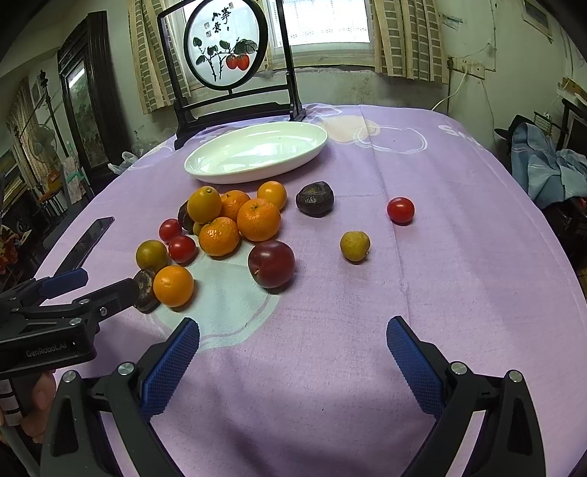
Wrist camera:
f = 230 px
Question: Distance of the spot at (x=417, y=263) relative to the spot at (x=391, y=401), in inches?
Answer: 4.9in.

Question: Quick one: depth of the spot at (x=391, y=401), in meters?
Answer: 0.114m.

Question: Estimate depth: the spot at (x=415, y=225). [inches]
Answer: 9.1in.

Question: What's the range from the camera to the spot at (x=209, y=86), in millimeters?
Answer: 541mm.

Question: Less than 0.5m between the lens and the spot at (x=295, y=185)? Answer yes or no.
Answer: Yes.

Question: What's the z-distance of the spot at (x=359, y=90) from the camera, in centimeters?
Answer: 96.5cm.

